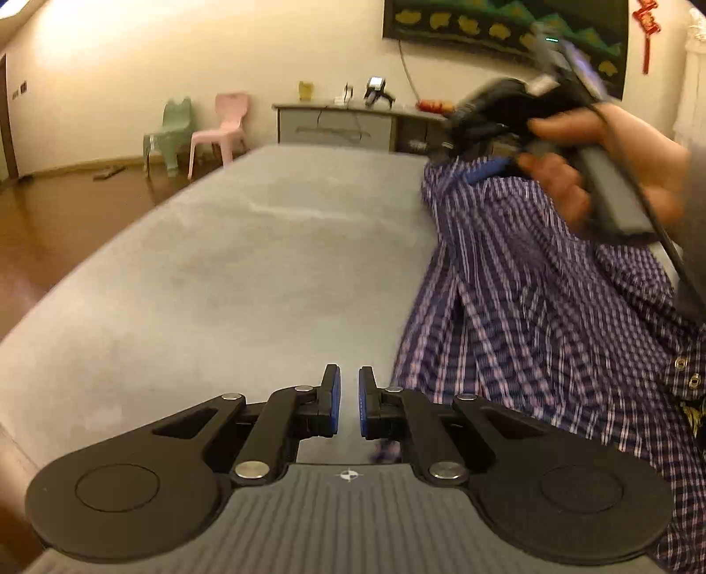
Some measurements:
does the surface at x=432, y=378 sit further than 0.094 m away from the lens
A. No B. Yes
B.
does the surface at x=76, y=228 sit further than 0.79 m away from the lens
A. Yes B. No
A.
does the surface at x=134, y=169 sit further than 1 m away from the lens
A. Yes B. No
A.
